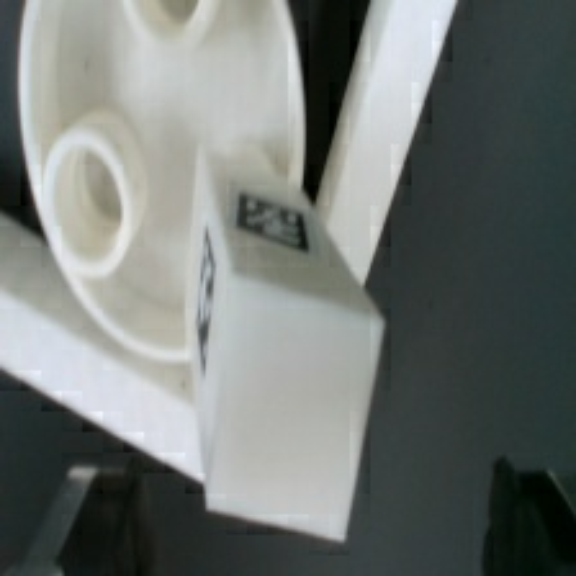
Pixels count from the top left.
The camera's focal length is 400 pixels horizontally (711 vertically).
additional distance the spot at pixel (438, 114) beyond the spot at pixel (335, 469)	0.08 m.
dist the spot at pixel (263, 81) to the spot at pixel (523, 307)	0.14 m.
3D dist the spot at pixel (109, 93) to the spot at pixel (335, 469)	0.13 m.
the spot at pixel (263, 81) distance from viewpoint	0.16 m.
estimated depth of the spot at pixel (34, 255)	0.18 m.
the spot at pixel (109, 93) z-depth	0.16 m.
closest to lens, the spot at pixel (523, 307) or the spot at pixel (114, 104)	The spot at pixel (114, 104).
